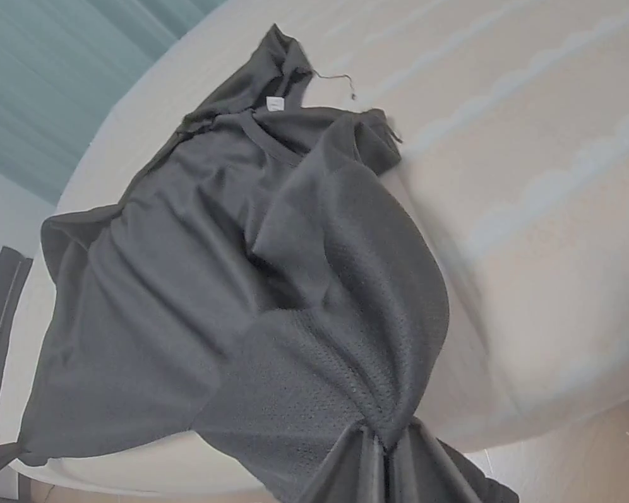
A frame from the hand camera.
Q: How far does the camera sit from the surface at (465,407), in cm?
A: About 11.8 cm.
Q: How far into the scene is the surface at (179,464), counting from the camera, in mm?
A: About 201 mm.
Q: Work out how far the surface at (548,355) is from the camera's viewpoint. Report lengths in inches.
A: About 4.0 in.
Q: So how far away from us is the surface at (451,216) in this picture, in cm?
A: About 14.6 cm.
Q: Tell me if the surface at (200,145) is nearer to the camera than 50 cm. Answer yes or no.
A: Yes.
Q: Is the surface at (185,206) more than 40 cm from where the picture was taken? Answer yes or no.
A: No.
